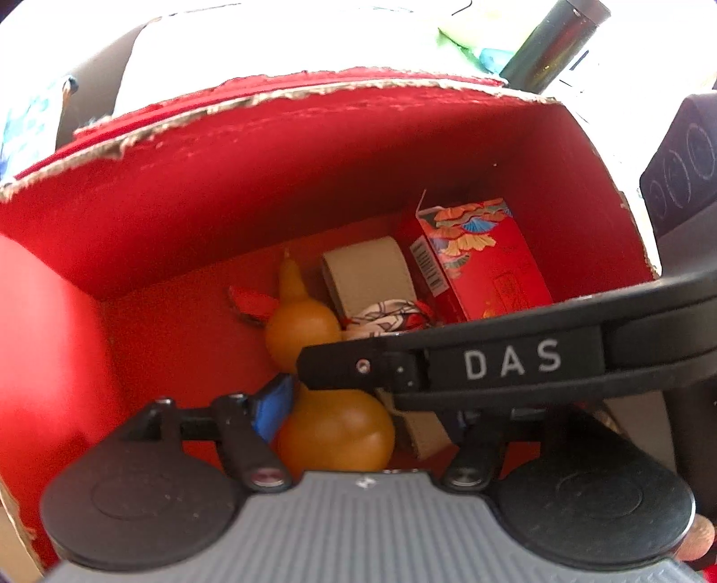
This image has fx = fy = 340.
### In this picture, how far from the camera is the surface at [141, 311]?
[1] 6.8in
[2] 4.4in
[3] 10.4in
[1] 6.8in

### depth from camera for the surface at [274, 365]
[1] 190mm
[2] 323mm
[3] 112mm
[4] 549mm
[1] 190mm

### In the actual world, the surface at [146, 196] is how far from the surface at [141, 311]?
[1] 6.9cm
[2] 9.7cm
[2] 9.7cm

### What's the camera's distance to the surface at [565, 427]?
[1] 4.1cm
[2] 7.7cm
[2] 7.7cm

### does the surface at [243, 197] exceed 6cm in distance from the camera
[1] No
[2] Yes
[2] Yes

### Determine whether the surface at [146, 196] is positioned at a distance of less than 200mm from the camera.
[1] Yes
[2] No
[1] Yes

